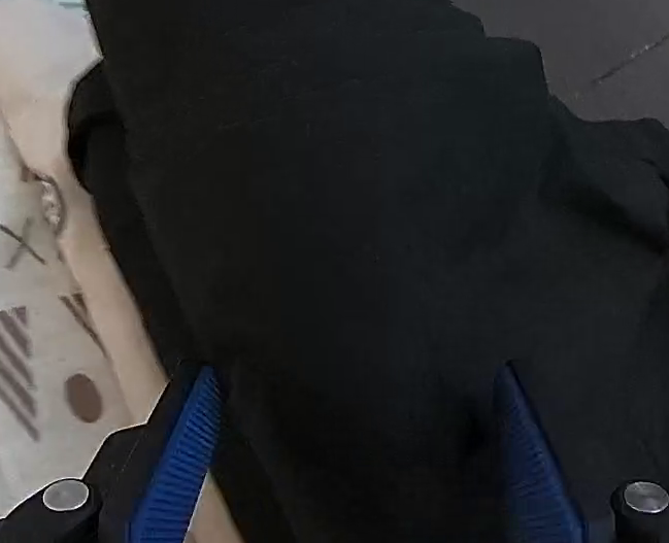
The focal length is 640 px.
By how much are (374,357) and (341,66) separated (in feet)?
0.229

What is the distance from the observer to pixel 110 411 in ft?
0.702

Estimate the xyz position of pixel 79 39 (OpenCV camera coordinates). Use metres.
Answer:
(-0.103, -0.091, 0.228)

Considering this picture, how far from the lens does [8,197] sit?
215 millimetres

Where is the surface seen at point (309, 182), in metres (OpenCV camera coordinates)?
(-0.005, -0.019, 0.139)

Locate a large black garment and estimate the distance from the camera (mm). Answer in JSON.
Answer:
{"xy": [346, 194], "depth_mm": 141}

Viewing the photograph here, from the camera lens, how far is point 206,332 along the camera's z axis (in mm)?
142

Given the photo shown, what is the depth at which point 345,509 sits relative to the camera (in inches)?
5.33

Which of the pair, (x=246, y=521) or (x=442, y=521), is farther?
(x=246, y=521)

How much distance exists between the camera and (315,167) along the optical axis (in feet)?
0.458

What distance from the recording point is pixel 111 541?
2.86 inches

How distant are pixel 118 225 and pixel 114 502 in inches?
4.35

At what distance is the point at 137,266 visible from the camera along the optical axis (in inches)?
6.83

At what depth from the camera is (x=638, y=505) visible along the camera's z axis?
0.236 feet

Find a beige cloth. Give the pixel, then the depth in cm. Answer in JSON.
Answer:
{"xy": [36, 68], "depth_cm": 21.5}

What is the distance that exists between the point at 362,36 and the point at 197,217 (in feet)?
0.206

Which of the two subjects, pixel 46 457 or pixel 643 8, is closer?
pixel 46 457

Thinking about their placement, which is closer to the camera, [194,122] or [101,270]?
[194,122]

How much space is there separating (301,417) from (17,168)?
15.9 centimetres
